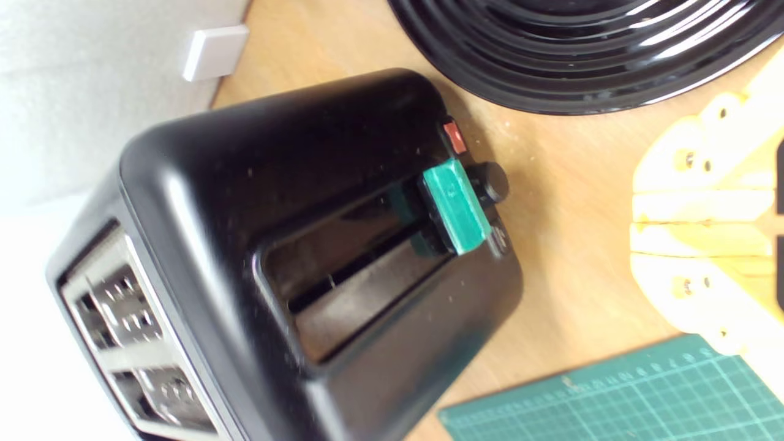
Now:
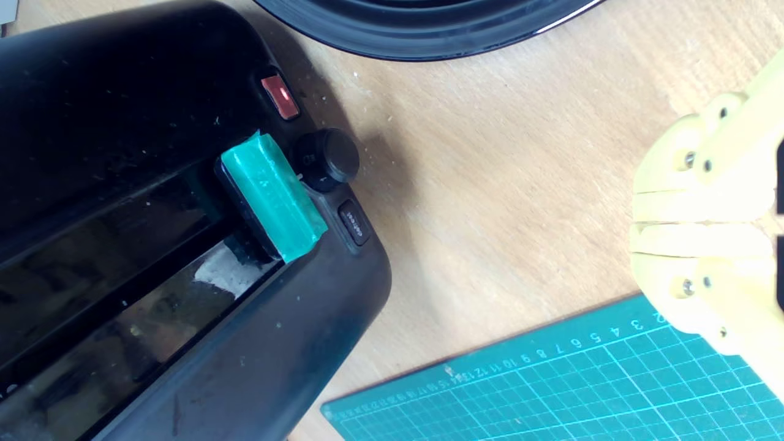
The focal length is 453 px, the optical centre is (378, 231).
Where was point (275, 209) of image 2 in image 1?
[455, 214]
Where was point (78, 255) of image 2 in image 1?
[349, 226]
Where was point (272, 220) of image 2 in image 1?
[452, 221]
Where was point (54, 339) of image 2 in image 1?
[337, 272]
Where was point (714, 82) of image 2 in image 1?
out of view
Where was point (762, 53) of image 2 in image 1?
out of view
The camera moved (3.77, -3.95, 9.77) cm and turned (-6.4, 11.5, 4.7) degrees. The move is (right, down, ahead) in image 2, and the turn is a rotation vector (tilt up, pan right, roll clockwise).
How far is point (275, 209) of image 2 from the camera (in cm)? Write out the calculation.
Match in image 1: (455, 214)
Lens distortion: small
Without the rotation = (455, 214) rotated by (6.4, -11.5, -4.7) degrees = (360, 161)
Parallax in x = 360 - 275 = 85 px
Pixels from centre = 360 - 378 = -18 px
Depth = (focal length · move right - pixels from centre · move ahead) / parallax = (453 · 3.77 - (-18) · 9.77) / 85 = (1707.81 - (-175.86)) / 85 = 1883.67 / 85 = 22.2 cm
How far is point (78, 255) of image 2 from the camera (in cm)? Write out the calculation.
Match in image 1: (349, 226)
Lens distortion: small
Without the rotation = (349, 226) rotated by (6.4, -11.5, -4.7) degrees = (252, 180)
Parallax in x = 252 - 78 = 174 px
Pixels from centre = 252 - 378 = -126 px
Depth = (focal length · move right - pixels from centre · move ahead) / parallax = (453 · 3.77 - (-126) · 9.77) / 174 = (1707.81 - (-1231.02)) / 174 = 2938.83 / 174 = 16.9 cm
